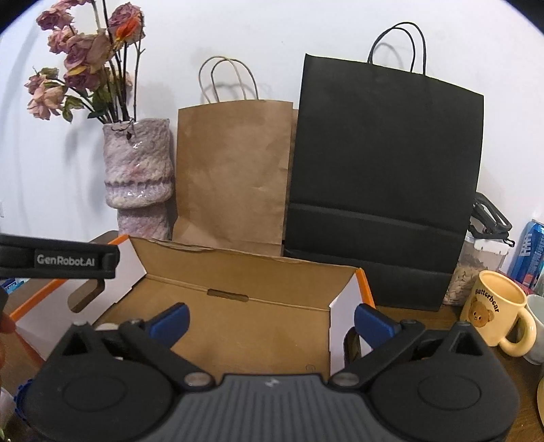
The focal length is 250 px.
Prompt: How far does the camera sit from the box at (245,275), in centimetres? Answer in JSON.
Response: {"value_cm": 32.3}

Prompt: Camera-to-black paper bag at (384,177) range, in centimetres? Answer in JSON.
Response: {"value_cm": 28.2}

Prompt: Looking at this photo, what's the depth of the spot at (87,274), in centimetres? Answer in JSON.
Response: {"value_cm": 11.5}

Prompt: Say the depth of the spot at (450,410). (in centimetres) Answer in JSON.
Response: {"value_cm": 3.6}

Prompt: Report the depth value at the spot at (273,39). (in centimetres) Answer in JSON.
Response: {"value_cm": 32.4}

